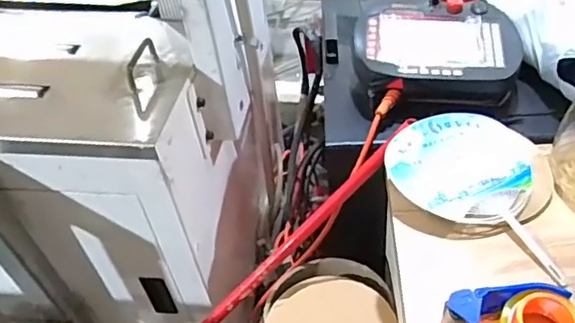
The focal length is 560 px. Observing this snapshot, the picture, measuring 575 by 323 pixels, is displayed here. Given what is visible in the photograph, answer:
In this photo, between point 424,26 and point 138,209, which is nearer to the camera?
point 138,209

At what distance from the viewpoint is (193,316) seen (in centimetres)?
102.4

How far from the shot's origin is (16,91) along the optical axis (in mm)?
838

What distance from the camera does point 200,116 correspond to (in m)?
0.873

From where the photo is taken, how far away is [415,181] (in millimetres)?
771

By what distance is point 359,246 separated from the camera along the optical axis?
3.814 feet

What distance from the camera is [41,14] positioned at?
3.240 feet

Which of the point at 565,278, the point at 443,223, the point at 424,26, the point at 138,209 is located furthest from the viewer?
the point at 424,26

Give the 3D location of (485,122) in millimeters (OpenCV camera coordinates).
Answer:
(316, -63, 855)

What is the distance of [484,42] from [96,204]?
65.2 centimetres

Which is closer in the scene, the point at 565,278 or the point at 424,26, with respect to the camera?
the point at 565,278

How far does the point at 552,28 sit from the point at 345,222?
576mm

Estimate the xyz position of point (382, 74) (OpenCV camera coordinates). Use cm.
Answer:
(15.3, -13.9, 87.9)

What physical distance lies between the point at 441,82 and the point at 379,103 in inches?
4.18

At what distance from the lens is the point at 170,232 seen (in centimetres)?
86.1

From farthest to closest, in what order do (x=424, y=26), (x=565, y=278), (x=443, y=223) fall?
(x=424, y=26)
(x=443, y=223)
(x=565, y=278)

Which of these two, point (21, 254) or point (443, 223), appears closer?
point (443, 223)

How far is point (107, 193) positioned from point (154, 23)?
0.289m

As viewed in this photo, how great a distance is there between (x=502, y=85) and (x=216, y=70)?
0.436 meters

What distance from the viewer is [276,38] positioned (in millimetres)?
2196

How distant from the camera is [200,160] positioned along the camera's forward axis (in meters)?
0.897

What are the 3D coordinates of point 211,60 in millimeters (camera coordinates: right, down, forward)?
(-102, -143, 826)

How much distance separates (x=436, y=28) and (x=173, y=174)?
50.5 cm
